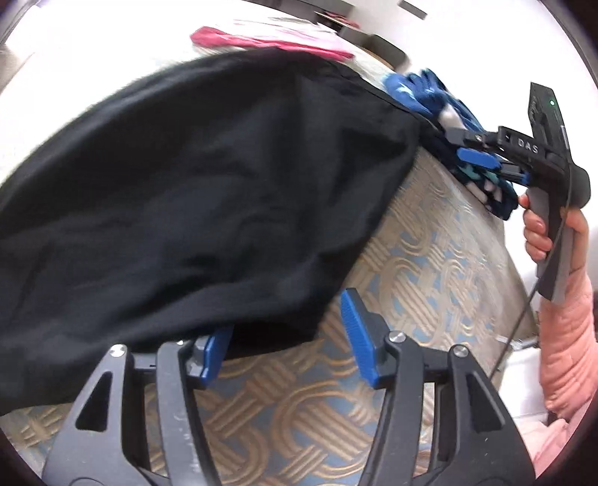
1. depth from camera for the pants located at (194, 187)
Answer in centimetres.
Approx. 13 centimetres
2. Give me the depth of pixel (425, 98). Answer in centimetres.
Approx. 25 centimetres
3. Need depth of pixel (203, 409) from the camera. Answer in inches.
Approx. 4 inches
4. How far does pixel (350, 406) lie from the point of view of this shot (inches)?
Approx. 4 inches
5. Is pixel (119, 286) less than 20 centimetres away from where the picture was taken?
Yes
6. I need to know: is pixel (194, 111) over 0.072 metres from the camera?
Yes
